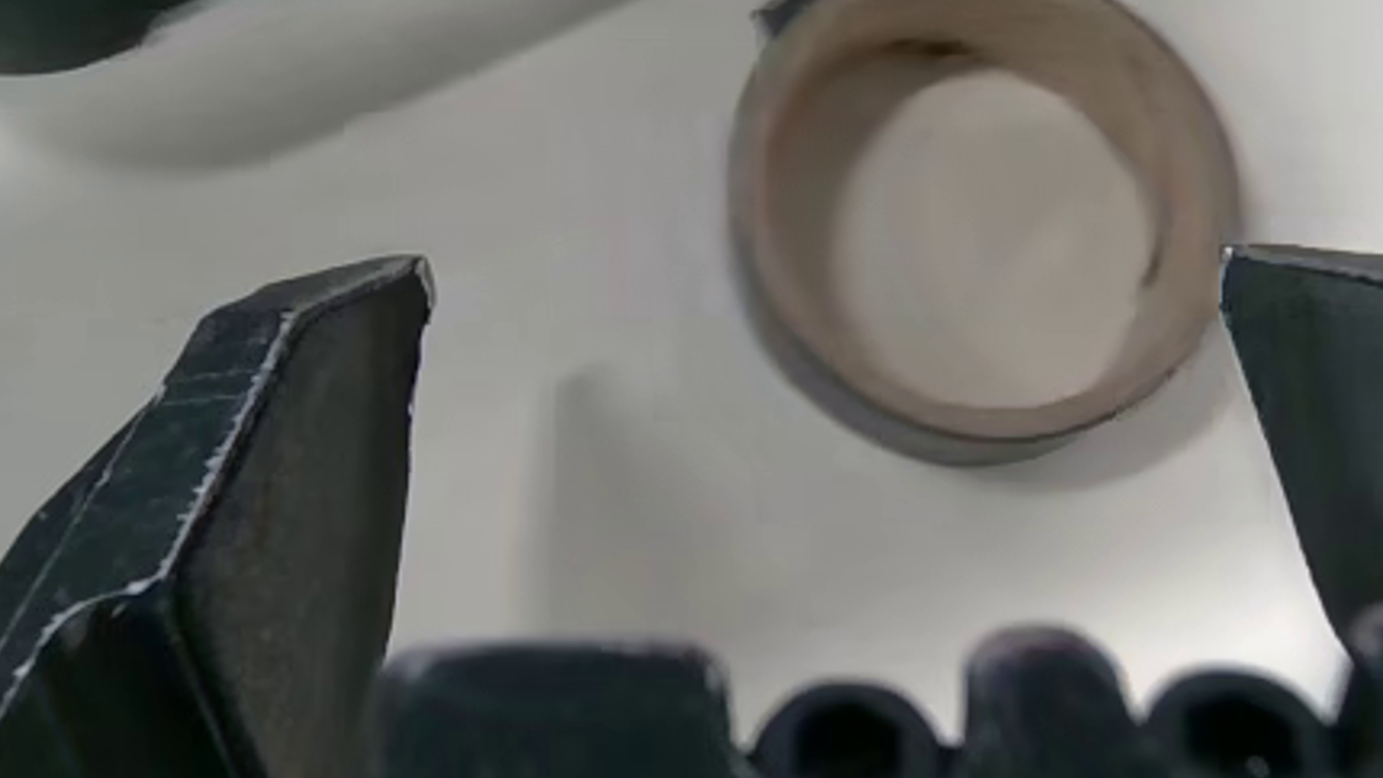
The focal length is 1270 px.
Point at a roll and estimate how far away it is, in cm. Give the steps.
Position in the image: (979, 200)
Opposite edges: (731, 208), (1239, 208)
Span in pixels = 1239 - 731 = 508 px
Real span ≈ 5.6 cm
Distance = focal length × real span / span in pixels = 1270 × 5.6 / 508 = 14.0 cm
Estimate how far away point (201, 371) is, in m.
0.071
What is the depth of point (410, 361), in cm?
10.0
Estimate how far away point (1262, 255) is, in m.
0.100
